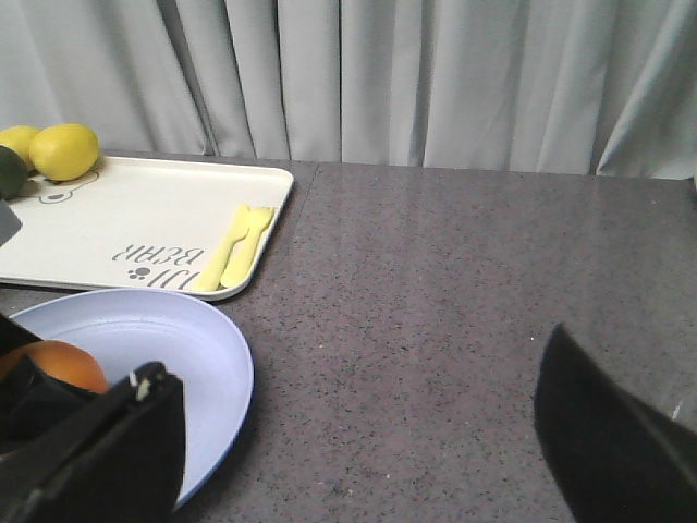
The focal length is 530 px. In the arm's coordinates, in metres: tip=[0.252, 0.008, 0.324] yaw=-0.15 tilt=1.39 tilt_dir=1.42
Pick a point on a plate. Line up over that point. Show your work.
Plate: at (208, 361)
Going straight down, the gripper lands: below the picture
Offset right in the picture: about -0.112 m
Offset up in the picture: about 0.220 m
Picture right, in the arm's axes = (cos(yaw), sin(yaw)) = (cos(-0.15), sin(-0.15)) = (0.989, -0.149)
Picture up, in the arm's axes = (-sin(yaw), cos(yaw)) = (0.149, 0.989)
Move = offset right * picture right + offset up * picture up = -0.112 * (0.989, -0.149) + 0.220 * (0.149, 0.989) = (-0.078, 0.234) m
Goal = tip + move = (0.252, 0.008) + (-0.078, 0.234) = (0.174, 0.242) m
Distance to move = sqrt((-0.078)^2 + 0.234^2) = 0.247 m
Lined up before the move (within 0.02 m)? 0.247 >= 0.02, so no
